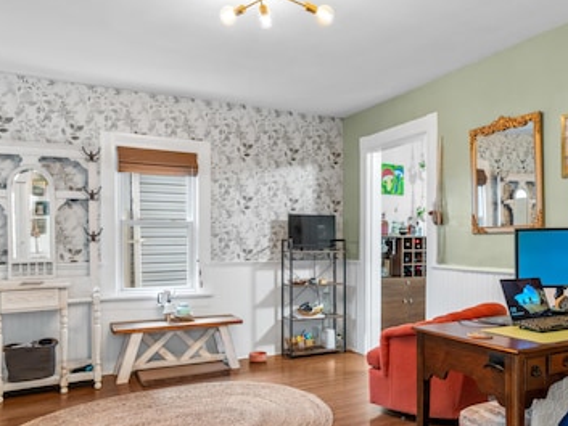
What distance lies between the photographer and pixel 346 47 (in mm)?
3772

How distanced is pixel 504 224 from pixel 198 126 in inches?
120

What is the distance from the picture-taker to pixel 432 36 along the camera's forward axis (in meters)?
3.52

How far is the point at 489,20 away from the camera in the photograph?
3237 millimetres

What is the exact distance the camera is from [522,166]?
352cm

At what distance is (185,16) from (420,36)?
5.11 ft

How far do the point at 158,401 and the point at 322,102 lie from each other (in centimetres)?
318

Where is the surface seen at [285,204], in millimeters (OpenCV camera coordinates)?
(32, -78, 5578)

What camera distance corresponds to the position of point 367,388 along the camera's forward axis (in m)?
4.13

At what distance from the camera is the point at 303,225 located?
17.6 feet

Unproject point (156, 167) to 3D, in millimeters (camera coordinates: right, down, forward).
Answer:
(-1178, -412, 4966)

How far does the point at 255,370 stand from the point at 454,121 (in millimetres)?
2871

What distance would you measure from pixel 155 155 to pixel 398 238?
382 centimetres

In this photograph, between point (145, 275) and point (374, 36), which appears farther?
point (145, 275)

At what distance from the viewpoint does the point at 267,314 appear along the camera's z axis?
541 centimetres

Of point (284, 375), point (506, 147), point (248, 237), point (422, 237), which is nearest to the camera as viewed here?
point (506, 147)

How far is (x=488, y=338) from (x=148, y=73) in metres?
3.51

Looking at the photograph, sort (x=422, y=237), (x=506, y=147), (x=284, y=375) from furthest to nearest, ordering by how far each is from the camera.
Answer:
(x=422, y=237) > (x=284, y=375) > (x=506, y=147)

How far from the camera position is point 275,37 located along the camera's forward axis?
3.63 metres

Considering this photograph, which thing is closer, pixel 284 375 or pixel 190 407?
pixel 190 407

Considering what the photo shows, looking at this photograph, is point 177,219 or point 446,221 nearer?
point 446,221

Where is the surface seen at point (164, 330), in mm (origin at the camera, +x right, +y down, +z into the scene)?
(-1037, 1043, 4554)

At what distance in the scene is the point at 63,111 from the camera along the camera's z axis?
4712 millimetres
